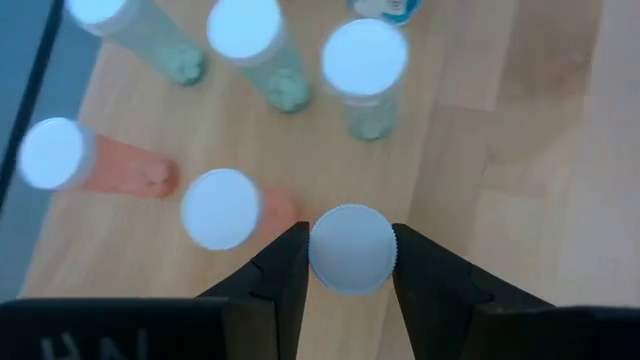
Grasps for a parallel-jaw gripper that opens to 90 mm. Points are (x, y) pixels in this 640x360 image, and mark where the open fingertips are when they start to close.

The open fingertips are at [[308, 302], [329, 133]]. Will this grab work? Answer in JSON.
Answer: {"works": false, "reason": "slips"}

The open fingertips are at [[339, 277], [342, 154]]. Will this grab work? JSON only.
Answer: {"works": false, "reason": "misses"}

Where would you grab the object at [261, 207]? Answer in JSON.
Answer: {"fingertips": [[248, 270], [260, 154]]}

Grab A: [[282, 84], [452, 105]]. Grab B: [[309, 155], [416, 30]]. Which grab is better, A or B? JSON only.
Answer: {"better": "B", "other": "blocked"}

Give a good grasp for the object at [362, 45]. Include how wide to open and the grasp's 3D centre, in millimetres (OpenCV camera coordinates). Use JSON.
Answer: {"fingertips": [[307, 99], [428, 88]], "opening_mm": 48, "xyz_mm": [17, -36, 129]}

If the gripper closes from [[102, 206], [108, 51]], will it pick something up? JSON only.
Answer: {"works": false, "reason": "blocked"}

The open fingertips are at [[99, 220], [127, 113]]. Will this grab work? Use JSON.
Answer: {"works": true}

